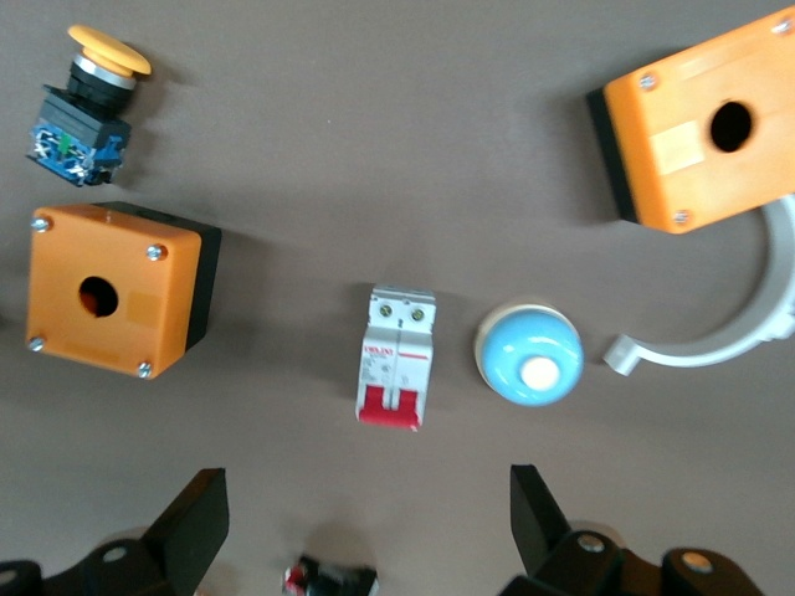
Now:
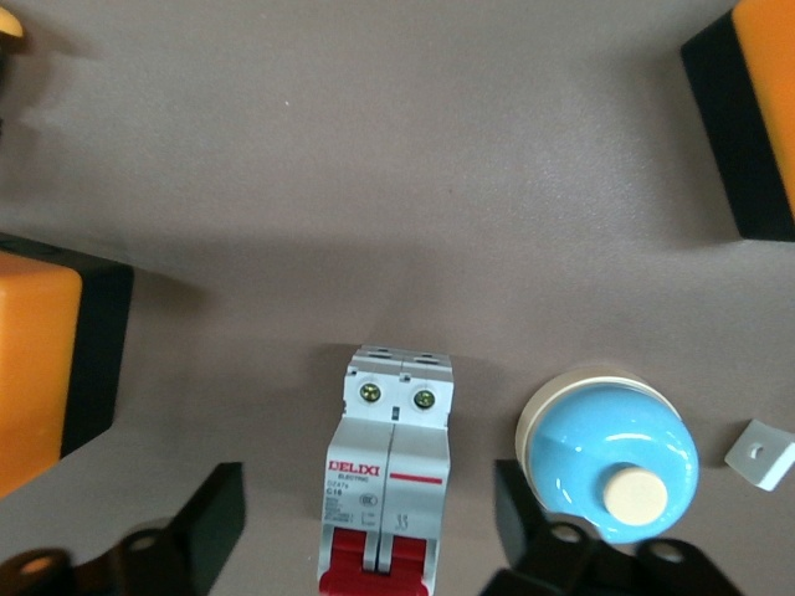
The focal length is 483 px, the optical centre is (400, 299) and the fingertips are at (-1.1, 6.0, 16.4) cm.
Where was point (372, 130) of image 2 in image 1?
[385, 141]
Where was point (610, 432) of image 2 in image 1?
[529, 338]
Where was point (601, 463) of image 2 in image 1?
[522, 355]
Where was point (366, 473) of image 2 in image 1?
[385, 353]
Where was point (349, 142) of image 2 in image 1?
[370, 148]
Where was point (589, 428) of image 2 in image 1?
[517, 335]
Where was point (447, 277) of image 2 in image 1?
[433, 239]
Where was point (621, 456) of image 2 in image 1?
[535, 351]
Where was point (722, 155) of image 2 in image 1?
[608, 167]
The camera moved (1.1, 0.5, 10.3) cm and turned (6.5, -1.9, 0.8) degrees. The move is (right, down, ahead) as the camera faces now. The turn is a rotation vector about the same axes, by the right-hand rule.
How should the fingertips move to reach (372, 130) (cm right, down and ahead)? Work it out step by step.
Match in image 1: (385, 141)
Lens distortion: small
With the camera's turn undone = (385, 141) rotated by (-6.5, 1.9, -0.8) degrees = (399, 200)
Disparity in y = 200 - 130 = 70 px
Pixels from centre = 200 - 299 = -99 px
Depth = (focal length * move down - pixels from centre * move ahead) / disparity = (483 * 0.5 - (-99) * 10.3) / 70 = (241.5 - (-1019.7)) / 70 = 1261.2 / 70 = 18.0 cm
Right of the camera = (x - centre x) * depth / focal length = (372 - 400) * 18.0 / 483 = -1.0 cm
Down from the camera = (y - centre y) * depth / focal length = (130 - 299) * 18.0 / 483 = -6.3 cm
From the fingertips = (right, down, depth) - fingertips = (-1.0, -6.3, 18.0) - (-1.1, 6.0, 16.4) = (0.1, -12.3, 1.6) cm
Would the fingertips close on that exact spot? no
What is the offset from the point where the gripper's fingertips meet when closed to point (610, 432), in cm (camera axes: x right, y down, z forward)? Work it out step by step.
Match in image 1: (529, 338)
Lens distortion: small
With the camera's turn undone = (529, 338) rotated by (-6.5, 1.9, -0.8) degrees = (549, 393)
Disparity in x = 549 - 610 = -61 px
Pixels from centre = 549 - 400 = 149 px
Depth = (focal length * move right - pixels from centre * move ahead) / disparity = (483 * 1.1 - 149 * 10.3) / (-61) = (531.3 - 1534.7) / (-61) = -1003.4 / (-61) = 16.4 cm
Right of the camera = (x - centre x) * depth / focal length = (610 - 400) * 16.4 / 483 = 7.1 cm
Down from the camera = (y - centre y) * depth / focal length = (432 - 299) * 16.4 / 483 = 4.5 cm
From the fingertips = (right, down, depth) - fingertips = (7.1, 4.5, 16.4) - (-1.1, 6.0, 16.4) = (8.2, -1.5, 0.0) cm
Would the fingertips close on that exact spot? no
